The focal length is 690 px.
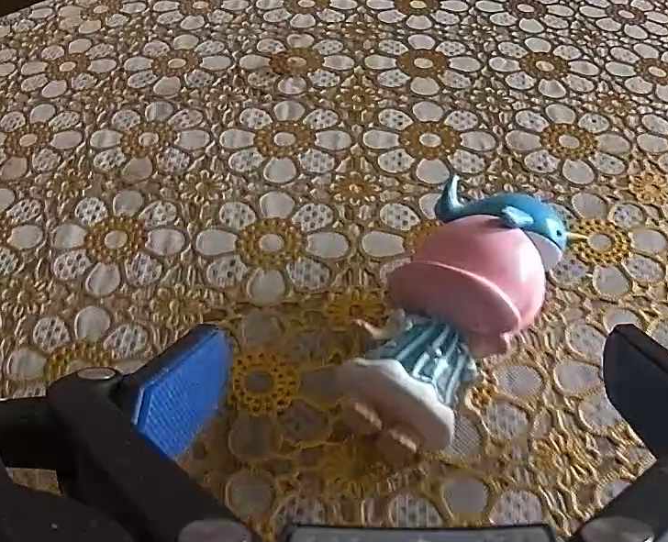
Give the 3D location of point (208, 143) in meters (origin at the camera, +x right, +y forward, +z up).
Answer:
(-0.042, 0.221, 0.041)

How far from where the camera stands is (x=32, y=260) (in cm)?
19.1

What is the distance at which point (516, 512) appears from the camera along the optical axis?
14.2cm

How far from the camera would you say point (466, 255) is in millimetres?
152

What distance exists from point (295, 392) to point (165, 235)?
2.51 inches

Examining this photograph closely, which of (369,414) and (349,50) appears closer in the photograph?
(369,414)

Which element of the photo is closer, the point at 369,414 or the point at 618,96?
the point at 369,414

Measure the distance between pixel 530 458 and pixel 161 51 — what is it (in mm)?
200

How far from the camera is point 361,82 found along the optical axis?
240mm

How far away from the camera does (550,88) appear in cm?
23.6

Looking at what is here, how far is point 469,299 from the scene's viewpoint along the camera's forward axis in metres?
0.148

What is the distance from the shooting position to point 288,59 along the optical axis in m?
0.251

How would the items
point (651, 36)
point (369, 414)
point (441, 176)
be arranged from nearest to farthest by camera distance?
1. point (369, 414)
2. point (441, 176)
3. point (651, 36)

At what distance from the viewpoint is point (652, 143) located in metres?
0.217

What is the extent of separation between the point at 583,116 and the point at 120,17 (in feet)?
0.641

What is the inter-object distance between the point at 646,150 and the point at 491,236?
0.317 ft

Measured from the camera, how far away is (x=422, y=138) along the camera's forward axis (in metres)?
0.220

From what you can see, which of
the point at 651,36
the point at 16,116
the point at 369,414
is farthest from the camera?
the point at 651,36

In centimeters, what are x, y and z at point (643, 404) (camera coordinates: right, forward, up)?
(5.5, 11.5, -2.6)

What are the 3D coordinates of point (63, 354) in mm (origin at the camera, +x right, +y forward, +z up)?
(-71, 172, -24)

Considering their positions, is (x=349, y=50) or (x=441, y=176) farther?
(x=349, y=50)

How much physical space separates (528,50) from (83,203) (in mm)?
175
